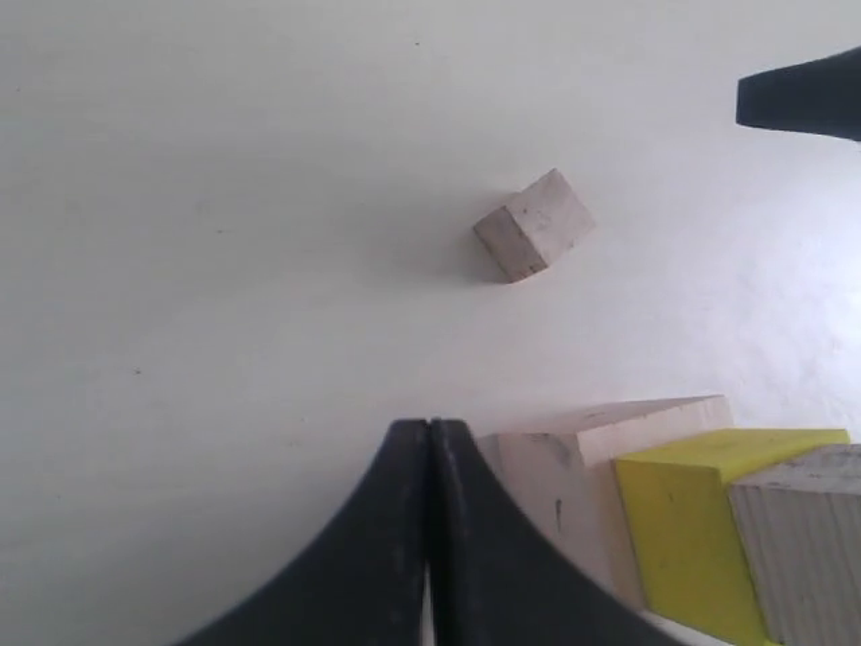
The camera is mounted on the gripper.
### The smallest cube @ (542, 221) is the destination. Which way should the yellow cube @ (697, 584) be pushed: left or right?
left

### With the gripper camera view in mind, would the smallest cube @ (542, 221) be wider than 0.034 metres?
yes

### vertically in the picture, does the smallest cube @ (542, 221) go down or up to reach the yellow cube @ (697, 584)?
down

